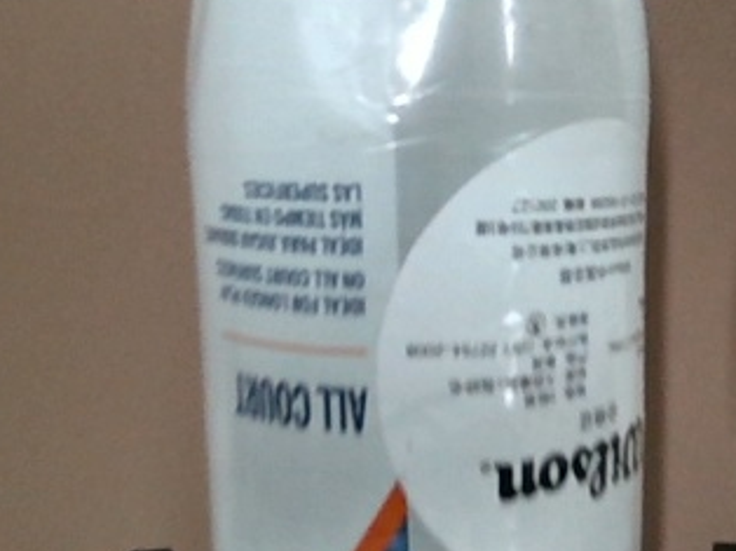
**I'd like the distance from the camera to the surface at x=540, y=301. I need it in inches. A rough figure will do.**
5 in

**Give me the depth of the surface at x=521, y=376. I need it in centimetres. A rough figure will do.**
13 cm

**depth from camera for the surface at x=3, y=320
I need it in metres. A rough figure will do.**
0.22 m

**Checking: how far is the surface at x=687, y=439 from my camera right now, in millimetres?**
187 mm

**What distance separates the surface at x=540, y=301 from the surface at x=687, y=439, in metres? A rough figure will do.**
0.08 m

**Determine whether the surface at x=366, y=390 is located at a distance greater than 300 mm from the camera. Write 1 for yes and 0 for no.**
0

